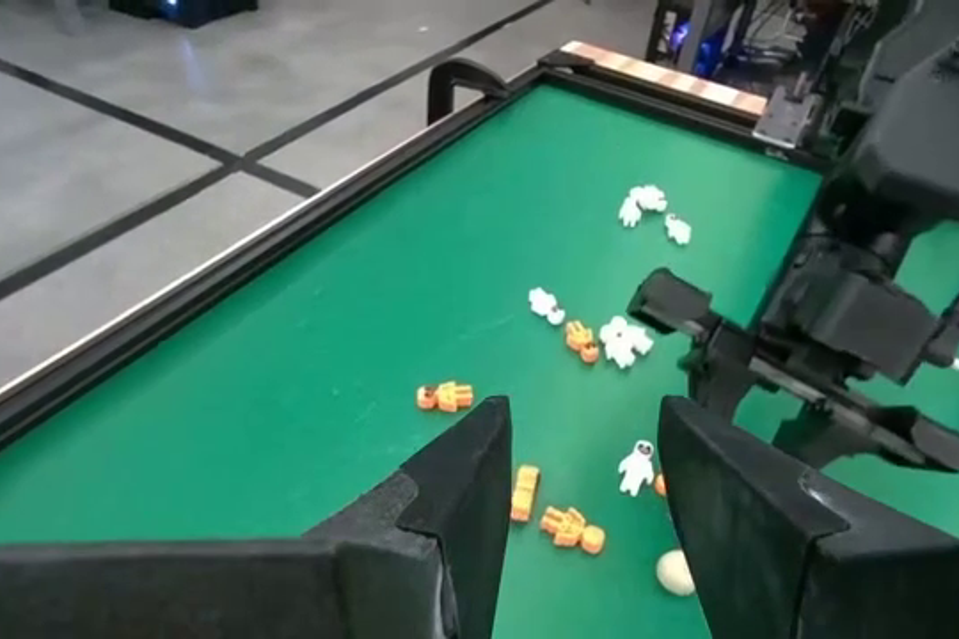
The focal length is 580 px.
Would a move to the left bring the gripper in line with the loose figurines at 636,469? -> No.
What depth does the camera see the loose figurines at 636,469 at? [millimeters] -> 357 millimeters.
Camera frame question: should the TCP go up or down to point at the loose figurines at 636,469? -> Down.
